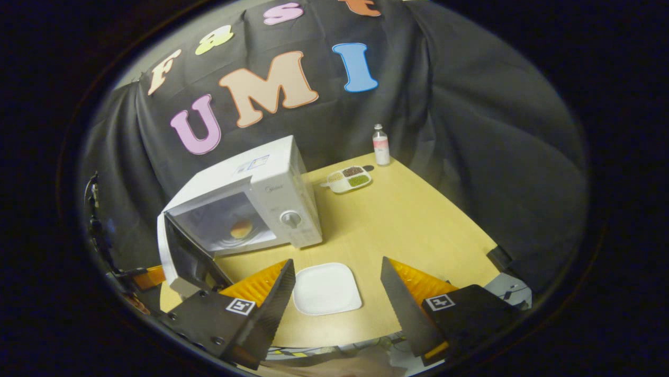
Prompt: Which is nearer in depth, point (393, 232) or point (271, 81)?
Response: point (393, 232)

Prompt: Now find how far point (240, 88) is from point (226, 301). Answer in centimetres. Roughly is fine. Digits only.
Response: 77

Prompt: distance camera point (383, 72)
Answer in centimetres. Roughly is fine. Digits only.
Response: 58

